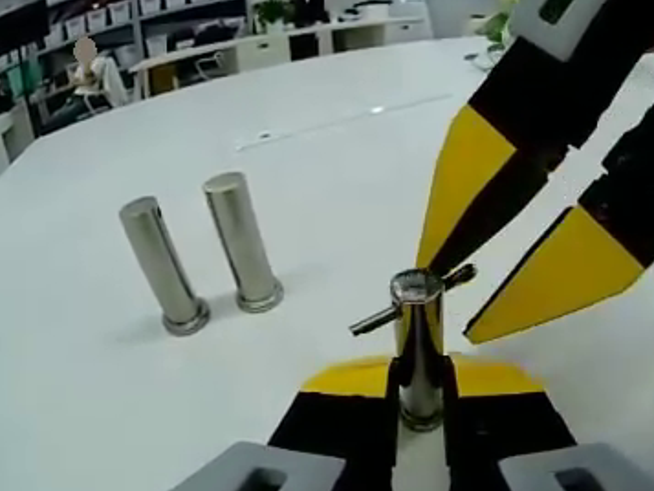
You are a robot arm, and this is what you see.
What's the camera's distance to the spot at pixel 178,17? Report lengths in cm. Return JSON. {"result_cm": 410.8}
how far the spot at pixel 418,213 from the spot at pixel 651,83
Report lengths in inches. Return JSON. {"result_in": 24.6}
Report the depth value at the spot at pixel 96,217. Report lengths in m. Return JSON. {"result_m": 0.311}
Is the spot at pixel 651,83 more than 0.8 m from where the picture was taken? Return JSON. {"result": false}
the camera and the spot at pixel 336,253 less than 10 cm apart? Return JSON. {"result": false}
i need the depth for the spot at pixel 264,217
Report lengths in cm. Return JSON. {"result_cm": 26.6}
